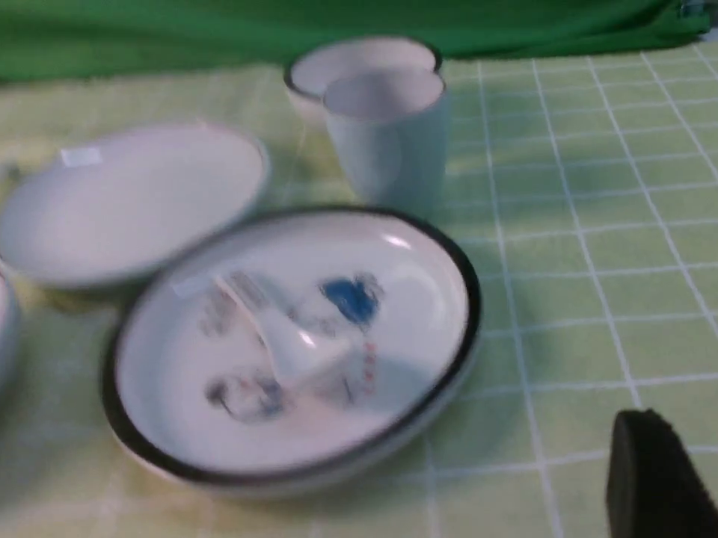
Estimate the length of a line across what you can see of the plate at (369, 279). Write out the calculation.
Actual span ≈ 17.8 cm
Edge pixels: (110, 422), (477, 283)
Span in pixels = sqrt((477 - 110)^2 + (422 - 283)^2) = 392 px
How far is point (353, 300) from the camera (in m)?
0.372
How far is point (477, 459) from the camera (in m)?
0.294
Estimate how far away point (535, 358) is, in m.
0.335
